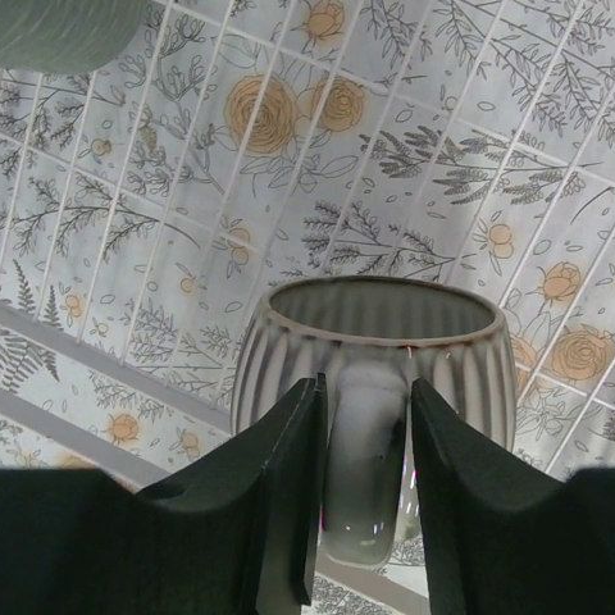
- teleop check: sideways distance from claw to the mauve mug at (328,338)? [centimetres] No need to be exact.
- Left by 1 cm
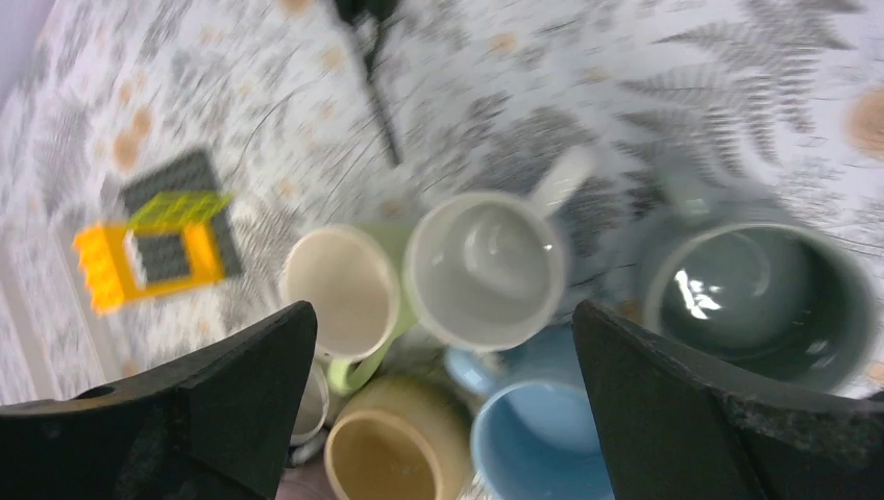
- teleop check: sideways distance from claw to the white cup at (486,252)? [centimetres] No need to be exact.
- Right by 3 cm
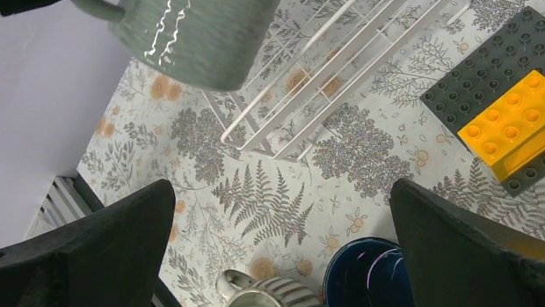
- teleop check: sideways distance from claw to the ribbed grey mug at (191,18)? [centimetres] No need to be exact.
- Left by 5 cm
